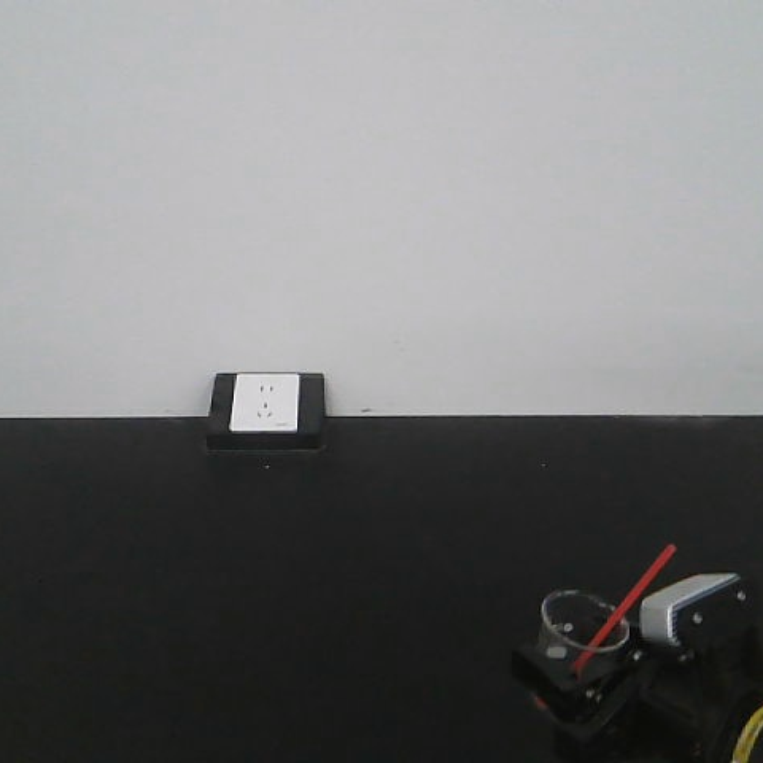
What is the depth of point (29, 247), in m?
1.00
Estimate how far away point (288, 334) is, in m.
1.05
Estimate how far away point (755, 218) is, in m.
0.99
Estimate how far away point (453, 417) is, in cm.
109.1
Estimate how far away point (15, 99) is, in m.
0.92
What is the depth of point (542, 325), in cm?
104.4
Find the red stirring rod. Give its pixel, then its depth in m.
(631, 598), 0.556 m
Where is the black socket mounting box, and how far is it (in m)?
(312, 434), 1.017 m
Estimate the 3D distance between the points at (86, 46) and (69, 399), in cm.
46.4
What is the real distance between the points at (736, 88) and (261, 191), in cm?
58.1
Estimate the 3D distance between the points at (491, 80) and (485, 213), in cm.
15.7
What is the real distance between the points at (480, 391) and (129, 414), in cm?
49.1
